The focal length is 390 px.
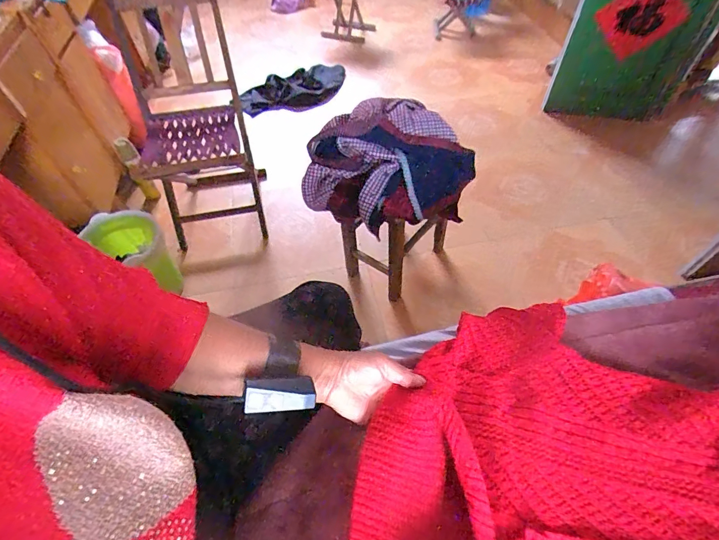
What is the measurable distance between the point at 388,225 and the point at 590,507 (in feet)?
2.61

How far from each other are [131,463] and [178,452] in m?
0.03

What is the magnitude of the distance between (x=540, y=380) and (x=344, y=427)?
0.28 m

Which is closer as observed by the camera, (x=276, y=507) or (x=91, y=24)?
(x=276, y=507)

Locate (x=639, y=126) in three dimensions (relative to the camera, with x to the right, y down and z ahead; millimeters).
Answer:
(1483, -757, 2049)

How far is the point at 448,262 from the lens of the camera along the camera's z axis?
1.51m

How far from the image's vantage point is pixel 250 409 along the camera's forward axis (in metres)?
0.38

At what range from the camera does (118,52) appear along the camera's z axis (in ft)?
5.37

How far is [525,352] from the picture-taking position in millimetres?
558

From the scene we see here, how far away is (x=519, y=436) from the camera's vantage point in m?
0.49

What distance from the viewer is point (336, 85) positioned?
7.659 feet

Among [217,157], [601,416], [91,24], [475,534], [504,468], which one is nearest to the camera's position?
[475,534]

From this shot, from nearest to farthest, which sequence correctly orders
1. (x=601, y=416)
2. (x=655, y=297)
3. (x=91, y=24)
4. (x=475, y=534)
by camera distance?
(x=475, y=534) < (x=601, y=416) < (x=655, y=297) < (x=91, y=24)

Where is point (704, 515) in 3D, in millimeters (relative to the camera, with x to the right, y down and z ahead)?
(403, 287, 453)

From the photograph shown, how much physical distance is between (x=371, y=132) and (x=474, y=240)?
0.69 meters

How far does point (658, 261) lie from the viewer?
1.59m

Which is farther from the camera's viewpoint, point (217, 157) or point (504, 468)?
point (217, 157)

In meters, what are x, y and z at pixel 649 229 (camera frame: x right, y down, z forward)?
(1.235, -0.173, 1.647)

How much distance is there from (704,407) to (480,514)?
33.9 centimetres

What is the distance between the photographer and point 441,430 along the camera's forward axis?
442 millimetres

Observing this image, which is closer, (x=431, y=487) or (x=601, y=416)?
(x=431, y=487)

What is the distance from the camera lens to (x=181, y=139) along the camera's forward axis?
1346 millimetres

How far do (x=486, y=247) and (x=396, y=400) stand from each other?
3.941 feet
